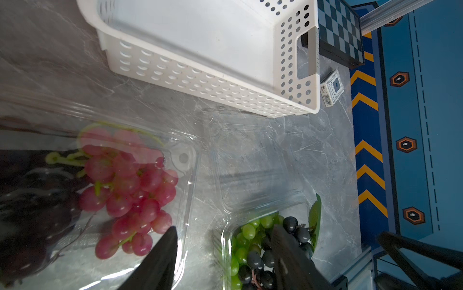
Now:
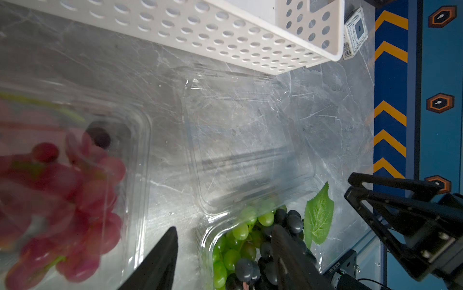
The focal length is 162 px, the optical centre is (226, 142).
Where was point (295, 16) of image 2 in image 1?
[287, 79]
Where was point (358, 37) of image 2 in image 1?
[336, 91]
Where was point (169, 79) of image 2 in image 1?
[201, 119]
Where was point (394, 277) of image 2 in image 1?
out of view
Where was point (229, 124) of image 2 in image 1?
[239, 152]
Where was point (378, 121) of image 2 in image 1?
[360, 157]
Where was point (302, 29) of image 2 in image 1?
[292, 89]
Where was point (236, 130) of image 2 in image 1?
[244, 157]
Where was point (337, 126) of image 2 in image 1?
[323, 159]
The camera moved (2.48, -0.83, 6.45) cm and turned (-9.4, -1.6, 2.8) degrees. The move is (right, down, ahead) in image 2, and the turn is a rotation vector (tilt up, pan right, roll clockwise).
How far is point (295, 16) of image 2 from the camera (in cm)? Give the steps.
In image 1: (287, 79)
Lens distortion: small, but non-square pixels can throw off triangulation
Estimated depth ≈ 21.3 cm
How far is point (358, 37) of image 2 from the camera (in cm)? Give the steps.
In image 1: (336, 91)
Lens distortion: small, but non-square pixels can throw off triangulation
Estimated depth ≈ 34.2 cm
